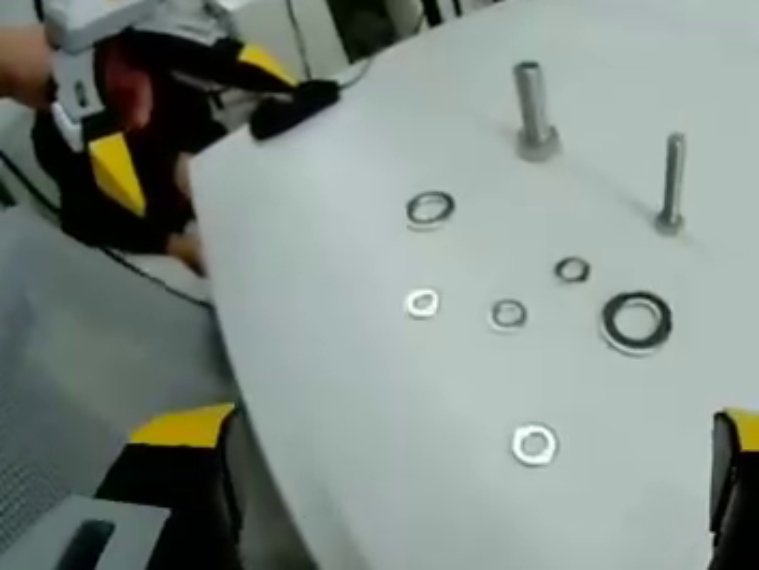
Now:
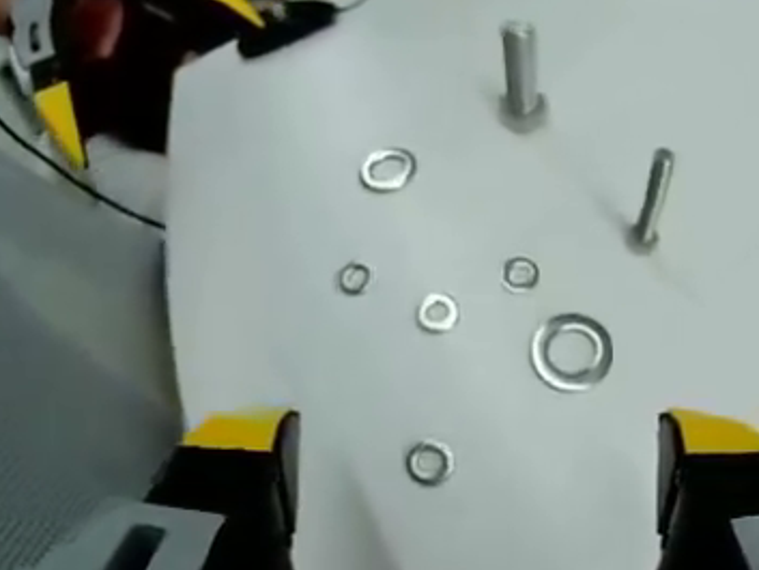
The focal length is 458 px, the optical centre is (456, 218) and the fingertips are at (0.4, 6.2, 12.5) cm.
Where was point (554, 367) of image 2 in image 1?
[624, 337]
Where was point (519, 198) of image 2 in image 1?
[554, 212]
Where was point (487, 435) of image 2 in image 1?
[579, 409]
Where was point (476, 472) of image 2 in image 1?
[573, 447]
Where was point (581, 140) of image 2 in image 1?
[596, 156]
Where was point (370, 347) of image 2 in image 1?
[451, 354]
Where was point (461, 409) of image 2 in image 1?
[550, 390]
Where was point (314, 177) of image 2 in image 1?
[361, 227]
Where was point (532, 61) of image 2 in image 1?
[541, 97]
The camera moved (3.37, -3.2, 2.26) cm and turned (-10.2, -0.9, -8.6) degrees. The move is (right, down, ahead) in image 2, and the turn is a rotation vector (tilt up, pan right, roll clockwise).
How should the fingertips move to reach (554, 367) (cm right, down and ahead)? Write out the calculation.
In image 1: (624, 337)
Lens distortion: small
With the camera's turn undone = (624, 337) rotated by (10.2, 0.9, 8.6) degrees = (613, 277)
Parallax in y = 277 - 367 = -90 px
Pixels from centre = 277 - 218 = 59 px
Depth = (focal length * move down - pixels from centre * move ahead) / parallax = (458 * (-3.2) - 59 * 2.26) / (-90) = (-1465.6 - 133.34) / (-90) = -1598.94 / (-90) = 17.8 cm
Right of the camera ≈ 4.0 cm
Down from the camera ≈ 6.1 cm
From the fingertips = (right, down, depth) - fingertips = (4.0, 6.1, 17.8) - (0.4, 6.2, 12.5) = (3.6, -0.1, 5.3) cm
Between the fingers? no
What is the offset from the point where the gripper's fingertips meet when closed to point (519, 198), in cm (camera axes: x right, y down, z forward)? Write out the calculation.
In image 1: (554, 212)
Lens distortion: small
With the camera's turn undone = (554, 212) rotated by (10.2, 0.9, 8.6) degrees = (569, 145)
Parallax in y = 145 - 198 = -53 px
Pixels from centre = 145 - 218 = -73 px
Depth = (focal length * move down - pixels from centre * move ahead) / parallax = (458 * (-3.2) - (-73) * 2.26) / (-53) = (-1465.6 - (-164.98)) / (-53) = -1300.62 / (-53) = 24.5 cm
Right of the camera = (x - centre x) * depth / focal length = (519 - 456) * 24.5 / 458 = 3.4 cm
Down from the camera = (y - centre y) * depth / focal length = (198 - 218) * 24.5 / 458 = -1.1 cm
From the fingertips = (right, down, depth) - fingertips = (3.4, -1.1, 24.5) - (0.4, 6.2, 12.5) = (3.0, -7.3, 12.0) cm
Between the fingers? no
